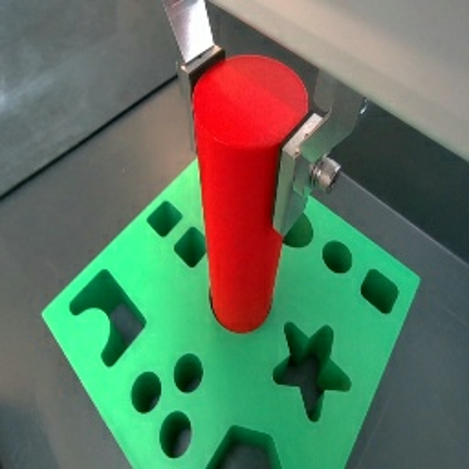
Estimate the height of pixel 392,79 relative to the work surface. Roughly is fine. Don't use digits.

Twenty-two centimetres.

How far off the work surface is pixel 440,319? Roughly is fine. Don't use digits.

Zero centimetres.

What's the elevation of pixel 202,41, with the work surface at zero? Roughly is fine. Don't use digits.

Twenty centimetres.

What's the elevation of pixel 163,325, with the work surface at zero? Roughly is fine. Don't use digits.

Five centimetres.

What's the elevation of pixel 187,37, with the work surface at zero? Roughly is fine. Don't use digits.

Twenty centimetres.

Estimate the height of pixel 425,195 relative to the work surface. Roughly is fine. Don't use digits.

Three centimetres.

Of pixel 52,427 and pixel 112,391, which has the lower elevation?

Pixel 52,427.

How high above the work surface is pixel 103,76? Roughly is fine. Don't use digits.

Three centimetres.

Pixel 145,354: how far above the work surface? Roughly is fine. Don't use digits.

Five centimetres.

